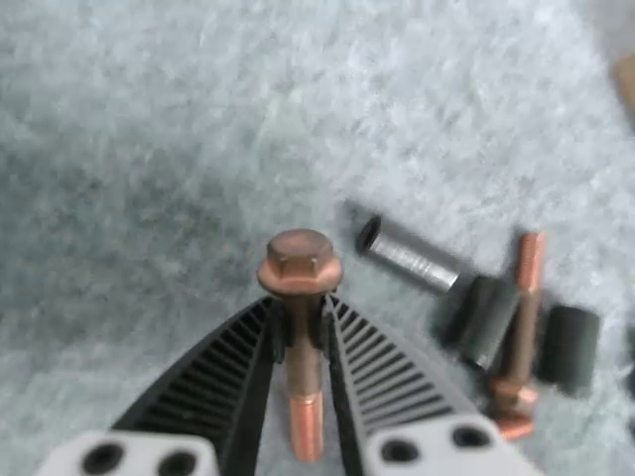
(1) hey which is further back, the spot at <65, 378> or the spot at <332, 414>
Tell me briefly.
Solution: The spot at <332, 414>, by depth.
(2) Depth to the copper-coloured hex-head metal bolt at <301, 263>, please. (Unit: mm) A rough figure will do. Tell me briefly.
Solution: Roughly 111 millimetres from the viewpoint.
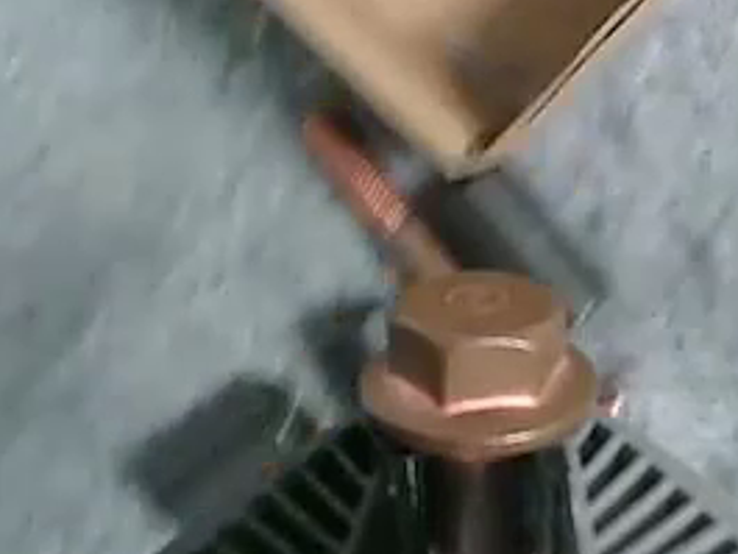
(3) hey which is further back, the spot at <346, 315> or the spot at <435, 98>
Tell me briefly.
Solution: The spot at <346, 315>, by depth.
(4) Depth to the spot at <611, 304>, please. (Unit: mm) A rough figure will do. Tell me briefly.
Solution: Roughly 250 millimetres from the viewpoint.
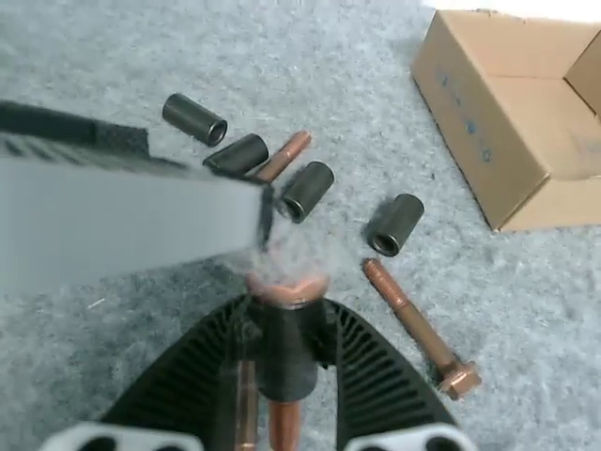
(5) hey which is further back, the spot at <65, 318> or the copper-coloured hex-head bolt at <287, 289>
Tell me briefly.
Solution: The spot at <65, 318>, by depth.
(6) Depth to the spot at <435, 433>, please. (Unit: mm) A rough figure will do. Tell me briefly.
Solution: Roughly 75 millimetres from the viewpoint.
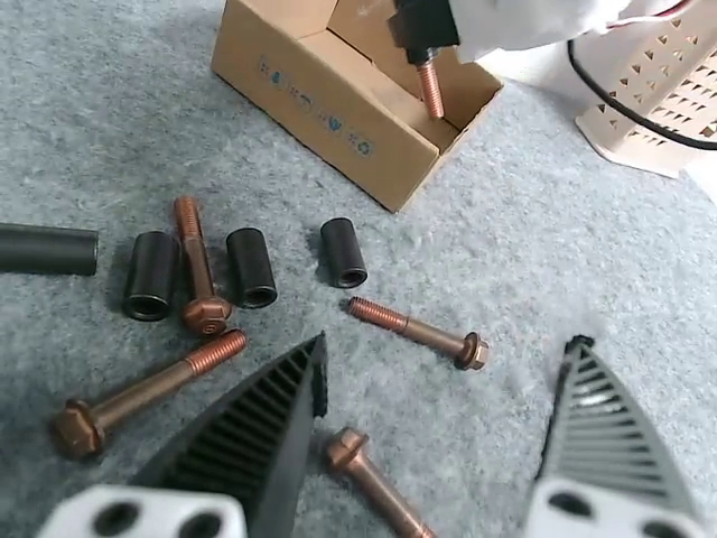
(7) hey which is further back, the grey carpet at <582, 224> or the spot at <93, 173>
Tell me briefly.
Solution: The grey carpet at <582, 224>, by depth.
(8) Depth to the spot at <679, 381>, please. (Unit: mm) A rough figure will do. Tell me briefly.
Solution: Roughly 339 millimetres from the viewpoint.
